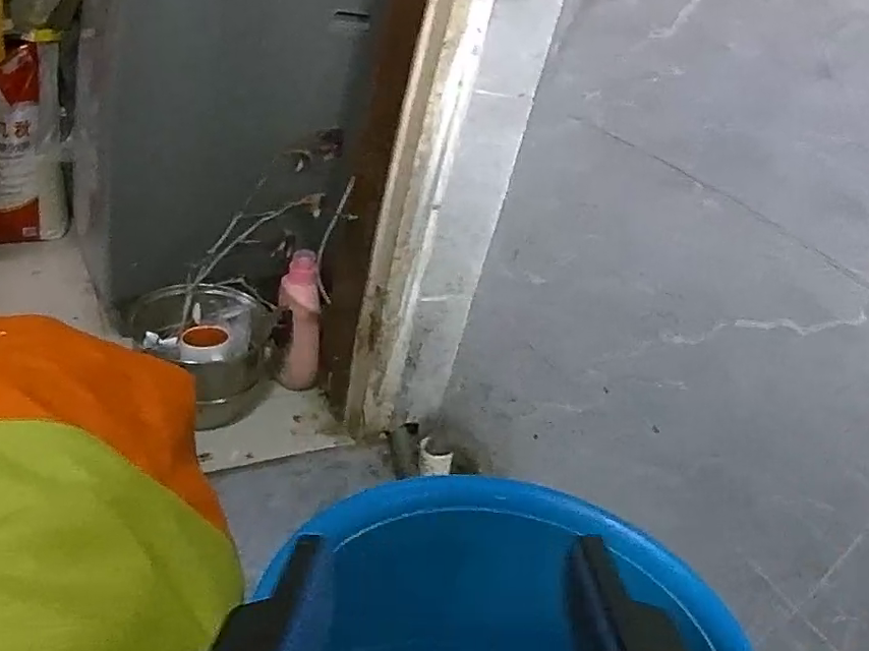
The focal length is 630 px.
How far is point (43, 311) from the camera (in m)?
1.05
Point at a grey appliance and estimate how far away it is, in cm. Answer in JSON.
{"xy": [238, 64], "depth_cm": 86.5}
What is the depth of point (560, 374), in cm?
78.6
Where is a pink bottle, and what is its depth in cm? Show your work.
Position in the image: (301, 318)
Opposite edges: (301, 249), (301, 390)
Apparent size = 390 - 249 = 141 px
Physical size ~ 23.6 cm
Depth = focal length * physical size / apparent size = 630 * 23.6 / 141 = 105.4 cm
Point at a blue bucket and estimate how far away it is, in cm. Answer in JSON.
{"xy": [503, 496], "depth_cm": 37.1}
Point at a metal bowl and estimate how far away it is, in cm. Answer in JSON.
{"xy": [227, 399], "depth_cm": 91.6}
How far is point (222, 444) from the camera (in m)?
0.91
